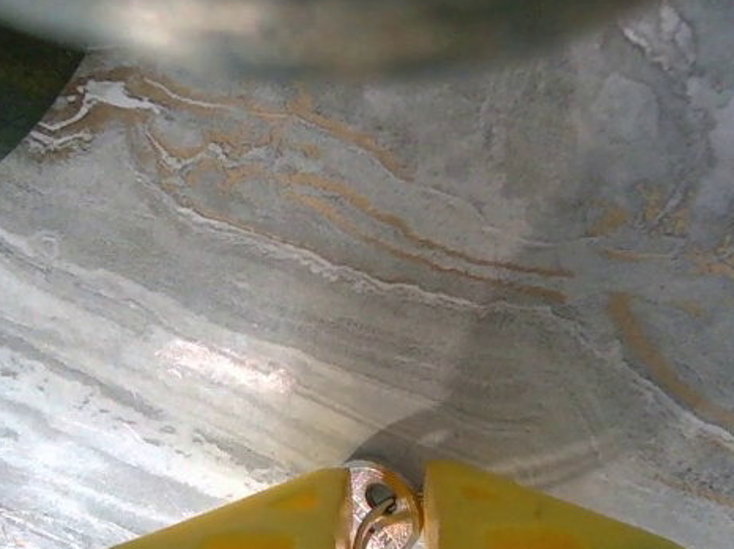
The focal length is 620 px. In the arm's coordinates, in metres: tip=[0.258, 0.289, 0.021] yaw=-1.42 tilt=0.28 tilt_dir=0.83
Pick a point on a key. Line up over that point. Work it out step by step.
Key: pixel (385, 515)
Going straight down, the gripper lands at: (396, 472)
Offset right in the image ~ -0.002 m
Offset up in the image ~ -0.008 m
Image right, in the arm's axes = (cos(yaw), sin(yaw)) = (cos(-1.42), sin(-1.42)) = (0.150, -0.989)
Image up, in the arm's axes = (-sin(yaw), cos(yaw)) = (0.989, 0.150)
Move = offset right * image right + offset up * image up = -0.002 * (0.150, -0.989) + (-0.008) * (0.989, 0.150) = (-0.008, 0.001) m
New position = tip + move = (0.258, 0.289) + (-0.008, 0.001) = (0.250, 0.290) m
Length of the move = sqrt((-0.008)**2 + 0.001**2) = 0.008 m
Lined up to begin with (within 0.02 m)? 0.008 < 0.02, so yes
